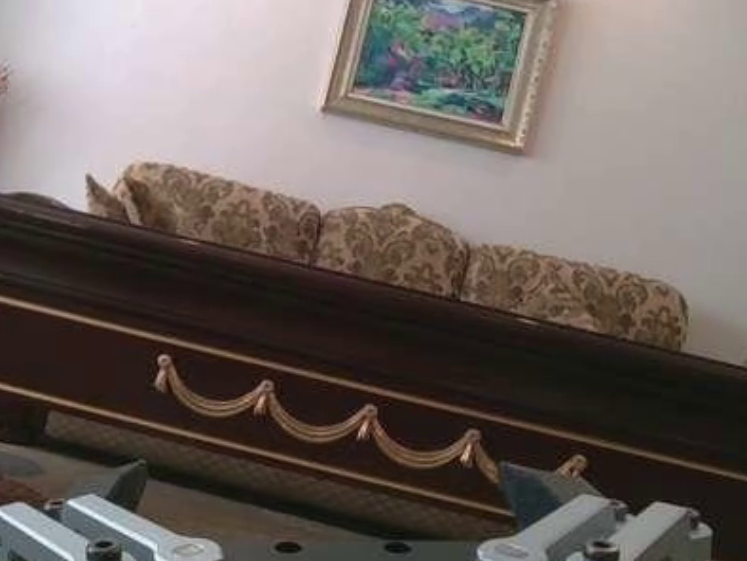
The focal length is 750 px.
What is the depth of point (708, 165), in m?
2.83
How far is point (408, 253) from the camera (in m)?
2.59
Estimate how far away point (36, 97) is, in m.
3.00
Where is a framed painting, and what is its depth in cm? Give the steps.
Pixel: (440, 48)
Edge pixels: (341, 31), (541, 75)
Span in pixels = sqrt((541 - 341)^2 + (75 - 31)^2) = 205 px
Real span ≈ 80.0 cm
Distance from the camera = focal length * real span / span in pixels = 750 * 80.0 / 205 = 292.7 cm
